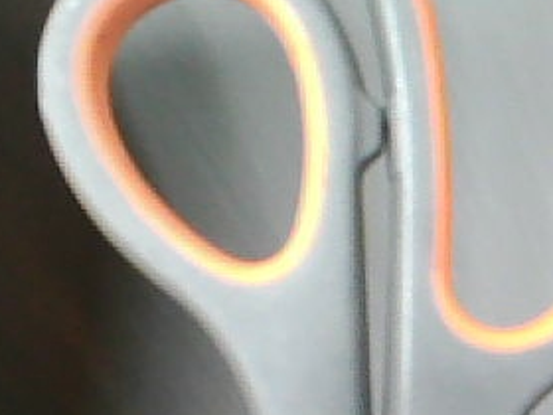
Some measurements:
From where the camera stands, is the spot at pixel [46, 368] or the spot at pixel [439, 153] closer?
Between the spot at pixel [439, 153] and the spot at pixel [46, 368], the nearer to the camera turns out to be the spot at pixel [439, 153].
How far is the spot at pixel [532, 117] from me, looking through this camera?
The picture puts the spot at pixel [532, 117] at a depth of 17.2 inches.
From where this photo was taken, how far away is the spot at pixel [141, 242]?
Relative to the camera, the spot at pixel [141, 242] sits at a depth of 4.1 inches.
